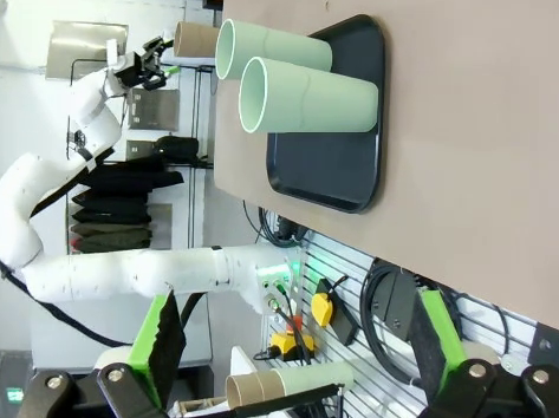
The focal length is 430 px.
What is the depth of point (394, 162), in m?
0.498
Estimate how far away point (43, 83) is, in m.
3.651
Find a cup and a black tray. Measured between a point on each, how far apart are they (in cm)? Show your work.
Cup: pixel (242, 40), depth: about 54.4 cm
Black tray: pixel (326, 169), depth: about 63.6 cm
Gap across the image: about 20.5 cm
Depth gap = 63.6 - 54.4 = 9.2 cm
Straight-line distance = sqrt(gap across the image^2 + depth gap^2) = sqrt(20.5^2 + 9.2^2) = 22.5 cm
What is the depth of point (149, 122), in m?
4.148
